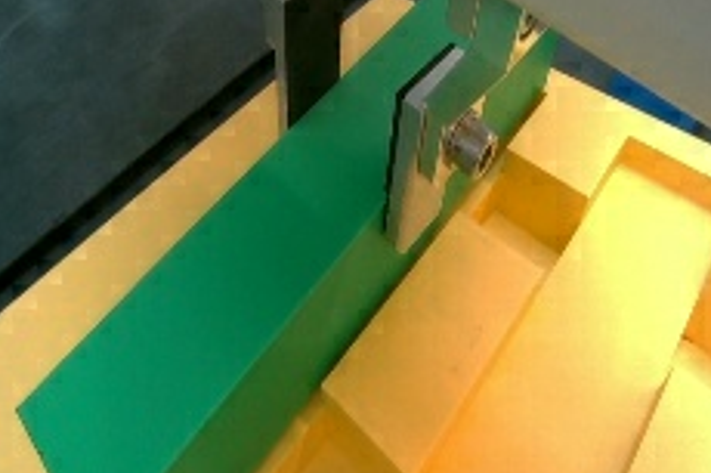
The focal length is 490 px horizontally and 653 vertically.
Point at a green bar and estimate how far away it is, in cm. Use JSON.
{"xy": [165, 412], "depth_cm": 10.2}
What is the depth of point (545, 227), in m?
0.187
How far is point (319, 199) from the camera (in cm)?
13.0
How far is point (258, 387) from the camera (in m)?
0.114
